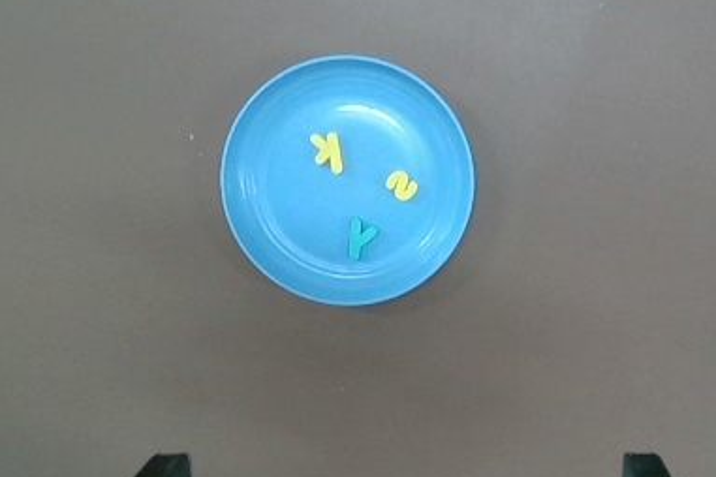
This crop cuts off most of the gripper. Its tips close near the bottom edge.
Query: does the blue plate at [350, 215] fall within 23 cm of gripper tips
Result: No.
